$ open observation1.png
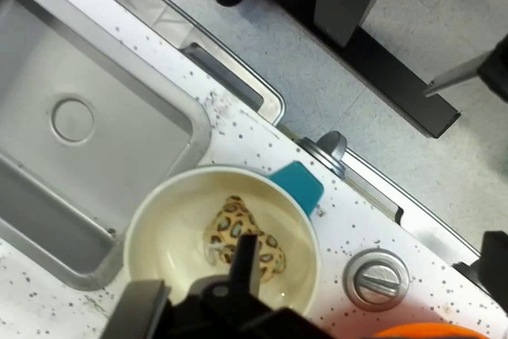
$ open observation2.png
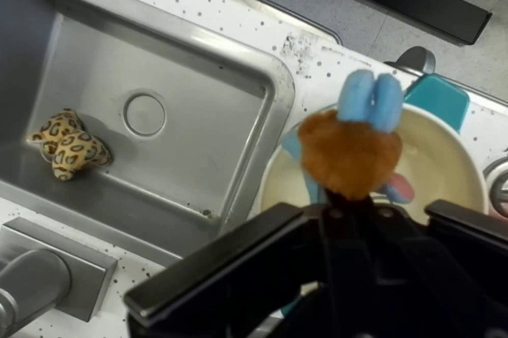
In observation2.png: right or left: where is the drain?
left
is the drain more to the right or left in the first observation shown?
left
